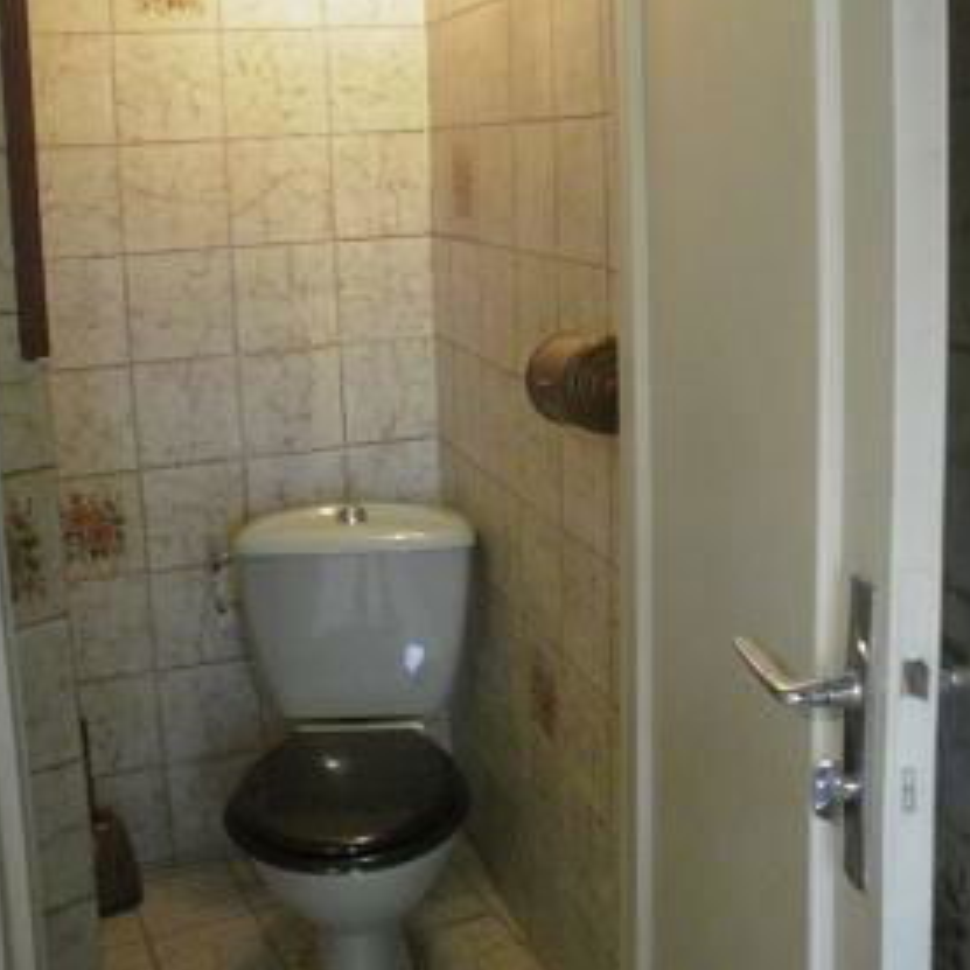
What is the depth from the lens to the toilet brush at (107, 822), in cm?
251.0
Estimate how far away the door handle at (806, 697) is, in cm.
98.8
